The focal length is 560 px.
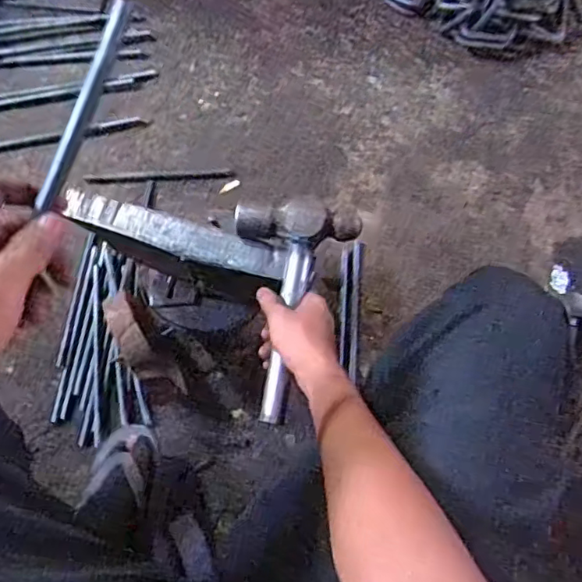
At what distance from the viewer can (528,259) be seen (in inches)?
41.03

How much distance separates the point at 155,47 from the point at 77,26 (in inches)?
7.24

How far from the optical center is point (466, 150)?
1.12 meters

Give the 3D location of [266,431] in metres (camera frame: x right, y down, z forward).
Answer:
(-0.040, 0.231, 0.915)

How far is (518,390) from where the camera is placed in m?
1.02

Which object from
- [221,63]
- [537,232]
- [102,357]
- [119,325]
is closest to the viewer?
[119,325]

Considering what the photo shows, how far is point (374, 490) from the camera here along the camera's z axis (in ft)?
1.30

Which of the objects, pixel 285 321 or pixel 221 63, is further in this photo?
pixel 221 63

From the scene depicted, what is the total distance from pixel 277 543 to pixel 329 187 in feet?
2.07

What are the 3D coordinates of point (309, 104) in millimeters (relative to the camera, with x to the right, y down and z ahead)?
(38, -381, 1142)

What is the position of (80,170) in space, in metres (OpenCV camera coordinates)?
(-0.409, -0.234, 1.086)

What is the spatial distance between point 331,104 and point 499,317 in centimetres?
54.0

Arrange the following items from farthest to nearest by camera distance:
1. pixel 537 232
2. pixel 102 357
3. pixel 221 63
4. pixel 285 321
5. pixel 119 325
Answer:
pixel 221 63 → pixel 537 232 → pixel 102 357 → pixel 119 325 → pixel 285 321

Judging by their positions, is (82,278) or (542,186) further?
(542,186)

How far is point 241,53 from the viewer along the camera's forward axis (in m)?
1.19

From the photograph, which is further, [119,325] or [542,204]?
[542,204]

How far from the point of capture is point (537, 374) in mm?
1032

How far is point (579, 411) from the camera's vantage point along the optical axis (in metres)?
0.96

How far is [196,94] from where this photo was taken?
1155 mm

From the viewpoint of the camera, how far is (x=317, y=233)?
0.61 m

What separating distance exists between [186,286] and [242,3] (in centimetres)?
76.1

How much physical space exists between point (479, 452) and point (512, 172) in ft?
1.78

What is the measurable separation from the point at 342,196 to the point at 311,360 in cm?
60.0
